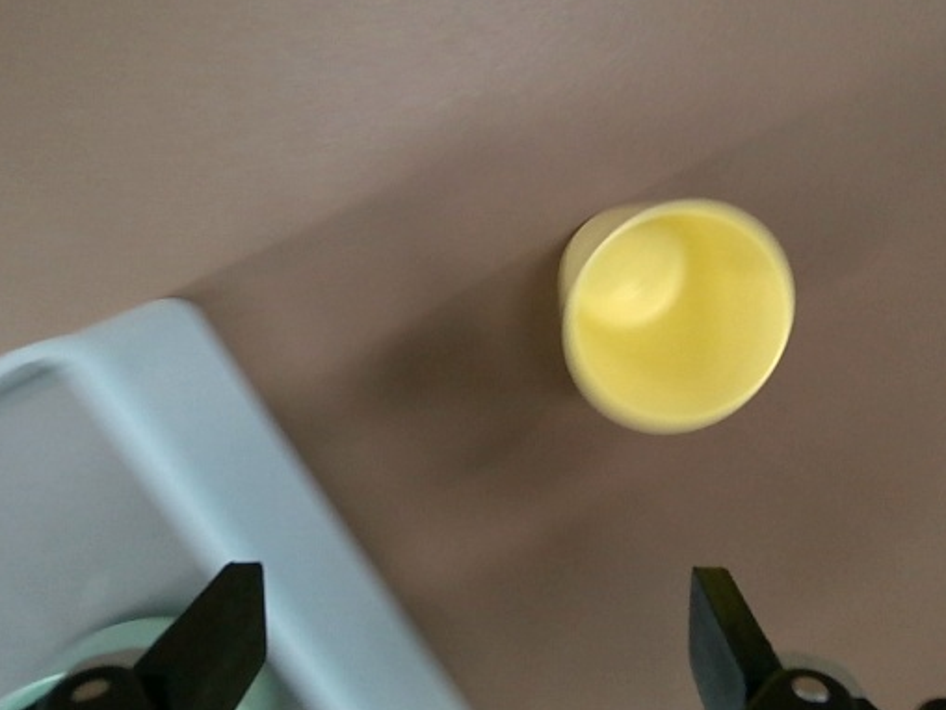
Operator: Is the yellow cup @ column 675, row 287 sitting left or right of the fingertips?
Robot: Right.
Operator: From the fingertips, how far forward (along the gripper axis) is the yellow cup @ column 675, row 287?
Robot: Something like 0.16 m.
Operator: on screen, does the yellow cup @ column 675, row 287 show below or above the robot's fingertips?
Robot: In the frame, the yellow cup @ column 675, row 287 is above the robot's fingertips.
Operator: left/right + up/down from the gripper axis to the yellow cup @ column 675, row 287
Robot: Shift 0.08 m right and 0.06 m up.
